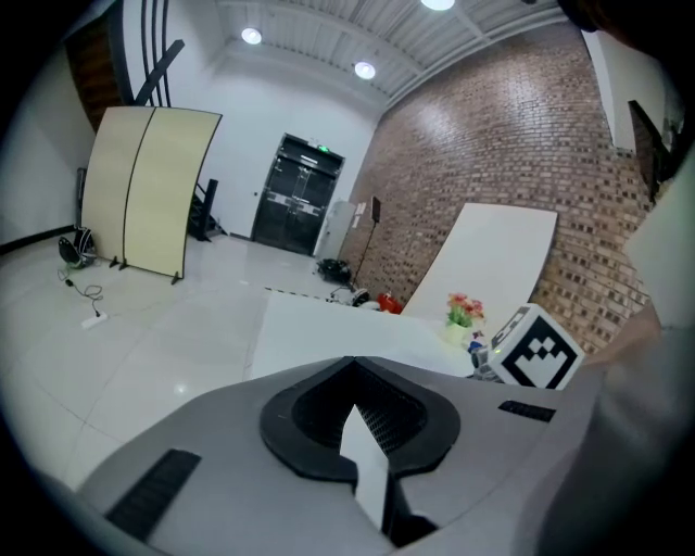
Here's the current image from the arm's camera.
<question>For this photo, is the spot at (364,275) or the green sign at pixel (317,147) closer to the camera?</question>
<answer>the spot at (364,275)</answer>
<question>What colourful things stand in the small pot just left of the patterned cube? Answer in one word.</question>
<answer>Flowers</answer>
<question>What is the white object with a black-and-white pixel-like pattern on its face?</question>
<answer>A cube with a marker pattern</answer>
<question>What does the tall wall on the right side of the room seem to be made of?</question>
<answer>It seems to be made of brick.</answer>
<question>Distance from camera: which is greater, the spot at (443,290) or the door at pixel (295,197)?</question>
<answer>the door at pixel (295,197)</answer>
